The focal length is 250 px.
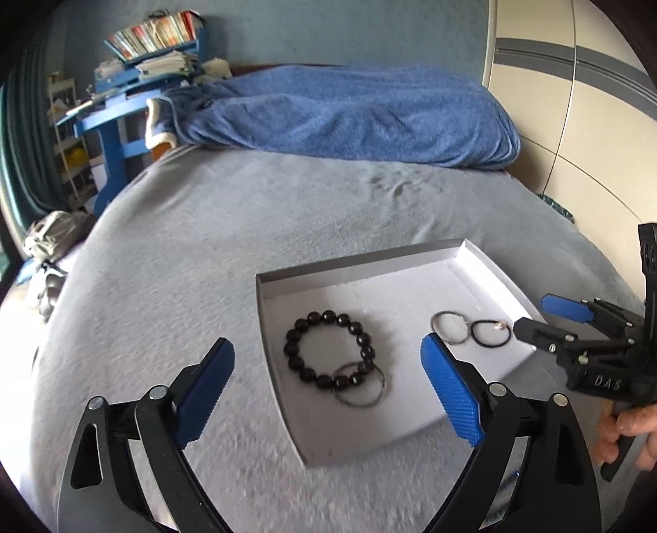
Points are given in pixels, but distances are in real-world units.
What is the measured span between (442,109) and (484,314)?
2.665 ft

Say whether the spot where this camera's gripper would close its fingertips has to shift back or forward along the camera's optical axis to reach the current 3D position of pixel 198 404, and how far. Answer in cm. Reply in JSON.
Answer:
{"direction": "back", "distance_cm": 5.9}

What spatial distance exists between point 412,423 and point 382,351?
2.98 inches

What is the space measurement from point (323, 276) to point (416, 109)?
0.816 m

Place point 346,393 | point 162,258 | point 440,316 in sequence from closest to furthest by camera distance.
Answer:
point 346,393 < point 440,316 < point 162,258

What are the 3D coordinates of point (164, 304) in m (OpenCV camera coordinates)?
(-0.191, 0.038, 0.248)

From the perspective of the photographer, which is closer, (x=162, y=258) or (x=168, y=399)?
(x=168, y=399)

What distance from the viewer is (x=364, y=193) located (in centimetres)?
48.7

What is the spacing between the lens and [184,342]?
21.7 centimetres

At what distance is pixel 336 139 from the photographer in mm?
722

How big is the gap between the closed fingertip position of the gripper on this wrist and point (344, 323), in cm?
11.5

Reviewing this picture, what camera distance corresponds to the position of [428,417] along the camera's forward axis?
177mm

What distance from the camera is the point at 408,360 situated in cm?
22.0

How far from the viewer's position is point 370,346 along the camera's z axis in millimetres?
221

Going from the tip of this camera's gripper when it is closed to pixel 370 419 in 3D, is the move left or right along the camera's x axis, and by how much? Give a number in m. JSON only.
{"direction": "right", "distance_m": 0.034}

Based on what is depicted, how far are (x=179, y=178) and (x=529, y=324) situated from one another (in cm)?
67.1

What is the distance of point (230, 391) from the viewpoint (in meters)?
0.188

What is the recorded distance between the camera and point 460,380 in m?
0.074

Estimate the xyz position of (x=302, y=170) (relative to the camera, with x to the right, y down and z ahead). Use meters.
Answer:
(-0.064, -0.250, 0.592)

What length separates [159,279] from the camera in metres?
0.275

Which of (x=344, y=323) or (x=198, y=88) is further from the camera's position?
(x=198, y=88)

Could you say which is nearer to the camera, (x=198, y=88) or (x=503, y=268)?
(x=503, y=268)

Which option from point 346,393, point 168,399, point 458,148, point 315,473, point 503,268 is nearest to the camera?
point 168,399

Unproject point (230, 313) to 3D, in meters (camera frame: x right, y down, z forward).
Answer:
(-0.104, 0.045, 0.251)

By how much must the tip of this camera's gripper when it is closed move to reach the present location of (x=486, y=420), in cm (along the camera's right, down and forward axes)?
(4.9, 1.2, -7.4)

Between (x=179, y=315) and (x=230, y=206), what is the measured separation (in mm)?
246

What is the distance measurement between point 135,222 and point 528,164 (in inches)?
72.41
